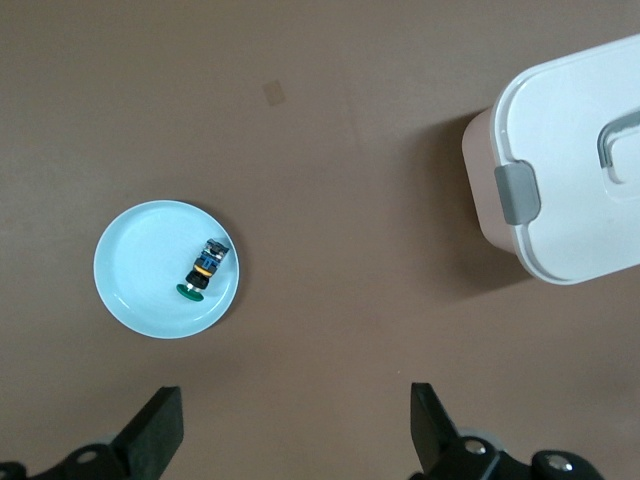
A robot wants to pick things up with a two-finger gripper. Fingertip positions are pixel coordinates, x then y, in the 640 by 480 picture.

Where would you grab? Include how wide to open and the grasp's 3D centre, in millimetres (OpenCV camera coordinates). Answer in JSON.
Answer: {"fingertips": [[185, 272], [218, 280]], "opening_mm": 44, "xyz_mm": [-163, 43, 520]}

